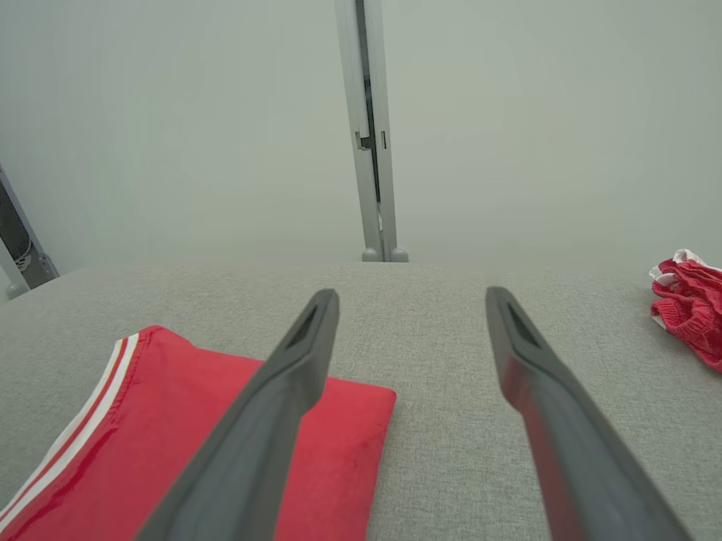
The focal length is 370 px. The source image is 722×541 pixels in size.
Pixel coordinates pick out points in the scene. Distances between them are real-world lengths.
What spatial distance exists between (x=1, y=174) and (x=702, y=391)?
1.509 metres

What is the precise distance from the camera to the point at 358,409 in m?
0.248

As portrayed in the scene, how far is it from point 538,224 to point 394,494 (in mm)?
679

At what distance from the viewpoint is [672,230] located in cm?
68.5

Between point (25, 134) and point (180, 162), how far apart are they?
0.435m

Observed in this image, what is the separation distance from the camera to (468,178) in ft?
2.455

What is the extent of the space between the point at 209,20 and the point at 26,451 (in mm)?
772

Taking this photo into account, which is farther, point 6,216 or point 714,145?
point 6,216

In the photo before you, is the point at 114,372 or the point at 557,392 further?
the point at 114,372

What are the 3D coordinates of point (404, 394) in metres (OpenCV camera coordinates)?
(0.035, 0.097, 0.288)

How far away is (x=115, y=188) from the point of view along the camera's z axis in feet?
3.220

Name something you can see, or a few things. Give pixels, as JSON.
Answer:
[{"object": "folded garment", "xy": [189, 443]}]

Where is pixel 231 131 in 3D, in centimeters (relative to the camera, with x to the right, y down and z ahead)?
(-28.1, -30.4, 83.7)

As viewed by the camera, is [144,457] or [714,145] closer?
[144,457]

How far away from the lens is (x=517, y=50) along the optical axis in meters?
0.624

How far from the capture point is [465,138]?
0.714 m

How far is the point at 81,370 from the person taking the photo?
14.56 inches

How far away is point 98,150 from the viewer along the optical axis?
94.2 cm
